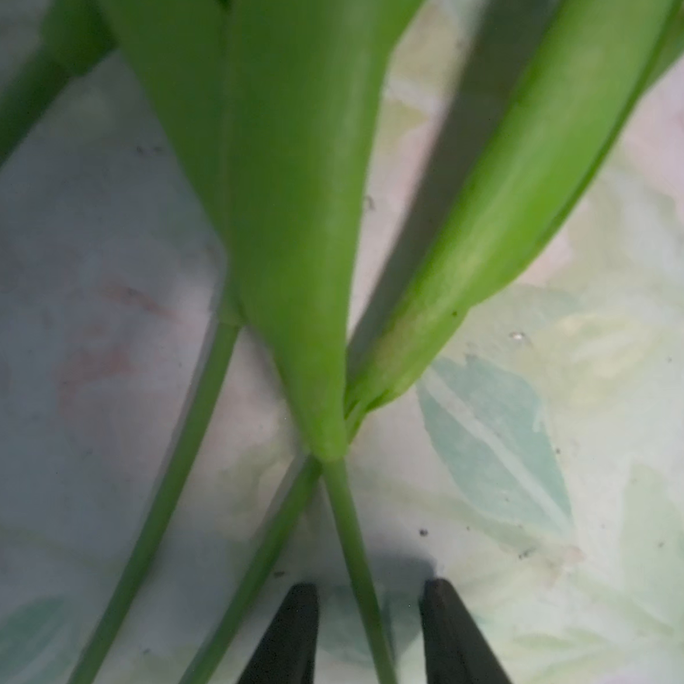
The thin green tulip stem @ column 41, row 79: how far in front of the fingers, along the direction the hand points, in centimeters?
Roughly 2 centimeters.
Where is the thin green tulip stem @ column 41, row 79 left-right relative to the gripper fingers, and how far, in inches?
Looks like 2 inches to the left.
